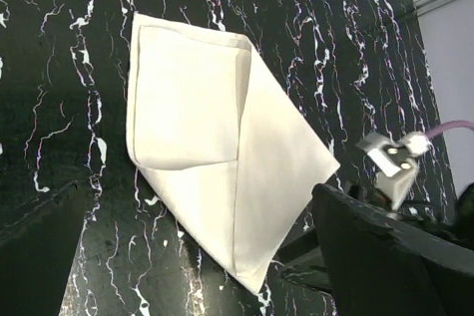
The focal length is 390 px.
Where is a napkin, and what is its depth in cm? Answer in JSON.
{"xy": [220, 142], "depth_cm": 48.7}
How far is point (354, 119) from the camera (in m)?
0.661
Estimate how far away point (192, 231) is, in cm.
43.6
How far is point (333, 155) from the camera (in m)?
0.612
